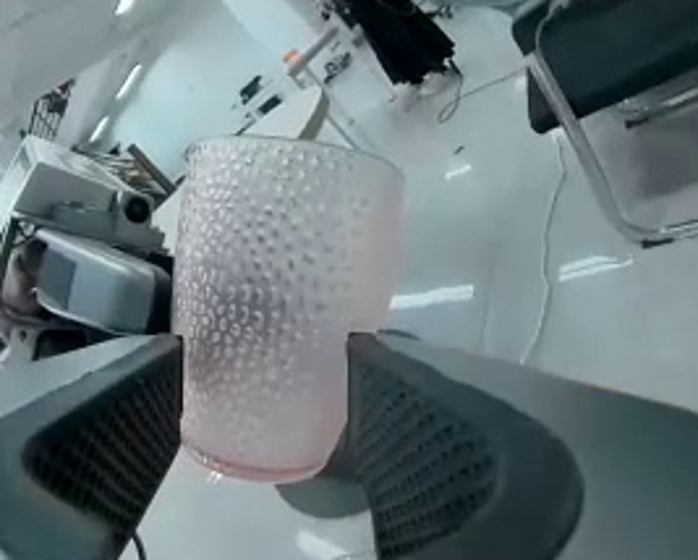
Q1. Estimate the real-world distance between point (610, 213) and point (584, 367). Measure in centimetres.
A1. 34.7

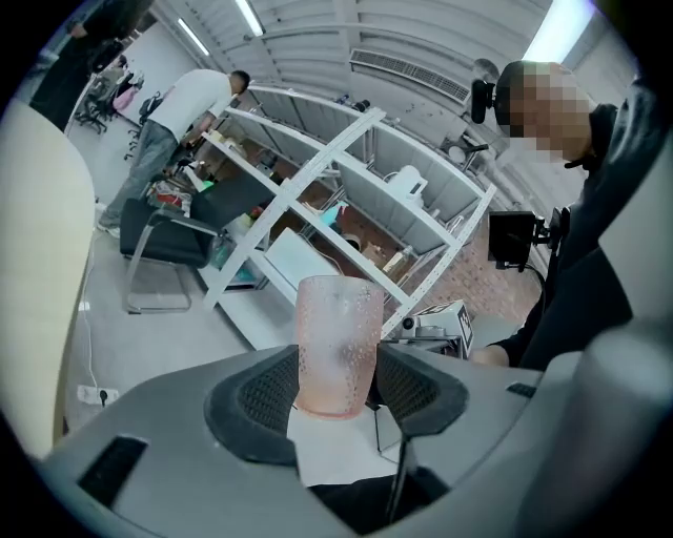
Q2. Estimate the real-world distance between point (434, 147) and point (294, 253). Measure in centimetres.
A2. 195.8

